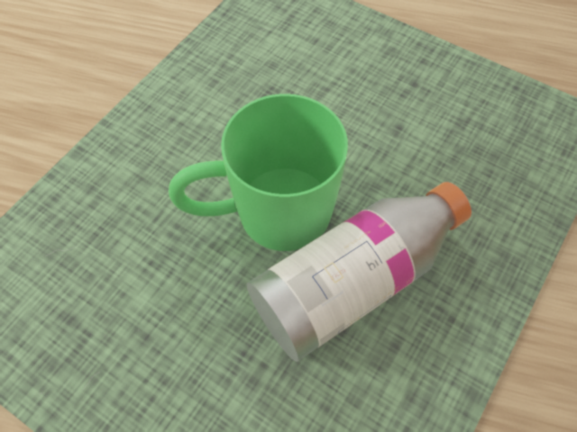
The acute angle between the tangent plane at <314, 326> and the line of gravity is 40°.
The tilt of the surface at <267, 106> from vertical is 1°.
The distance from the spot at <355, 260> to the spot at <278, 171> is 11.7 cm.
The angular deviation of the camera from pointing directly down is 29°.
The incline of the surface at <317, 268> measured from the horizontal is 7°.
